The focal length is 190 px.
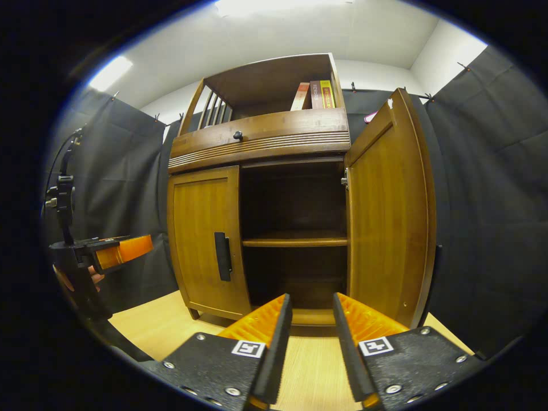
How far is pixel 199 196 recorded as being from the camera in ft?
1.730

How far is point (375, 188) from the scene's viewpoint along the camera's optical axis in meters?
0.230

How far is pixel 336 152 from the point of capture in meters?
0.418

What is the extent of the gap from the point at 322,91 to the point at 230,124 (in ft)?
1.362

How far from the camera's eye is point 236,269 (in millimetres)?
481

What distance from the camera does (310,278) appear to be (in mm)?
804

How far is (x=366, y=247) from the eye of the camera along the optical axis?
10.82 inches

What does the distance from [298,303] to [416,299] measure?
1.828 ft

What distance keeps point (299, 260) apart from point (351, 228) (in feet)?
1.699

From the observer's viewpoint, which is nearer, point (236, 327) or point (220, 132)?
point (236, 327)

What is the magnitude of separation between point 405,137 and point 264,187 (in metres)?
0.772

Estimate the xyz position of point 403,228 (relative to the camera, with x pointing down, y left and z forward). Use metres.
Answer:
(0.026, -0.130, 0.149)

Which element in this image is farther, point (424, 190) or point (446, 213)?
point (446, 213)

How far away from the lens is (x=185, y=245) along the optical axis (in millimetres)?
536

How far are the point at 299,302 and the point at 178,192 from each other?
610 millimetres

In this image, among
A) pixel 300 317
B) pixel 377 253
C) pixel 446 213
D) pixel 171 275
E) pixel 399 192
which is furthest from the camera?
pixel 171 275

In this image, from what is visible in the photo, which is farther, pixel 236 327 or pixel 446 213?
pixel 446 213

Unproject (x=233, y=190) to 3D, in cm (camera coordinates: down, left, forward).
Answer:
(-4.5, 11.2, 49.5)

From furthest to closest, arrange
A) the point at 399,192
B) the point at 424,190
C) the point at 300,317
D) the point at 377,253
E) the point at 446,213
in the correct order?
the point at 446,213
the point at 300,317
the point at 377,253
the point at 399,192
the point at 424,190

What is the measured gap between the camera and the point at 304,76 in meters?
0.659

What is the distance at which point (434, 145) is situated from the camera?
74.2cm

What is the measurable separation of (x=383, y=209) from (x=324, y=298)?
559 millimetres

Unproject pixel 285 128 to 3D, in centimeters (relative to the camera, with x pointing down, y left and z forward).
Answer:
(-24.2, -2.3, 46.2)
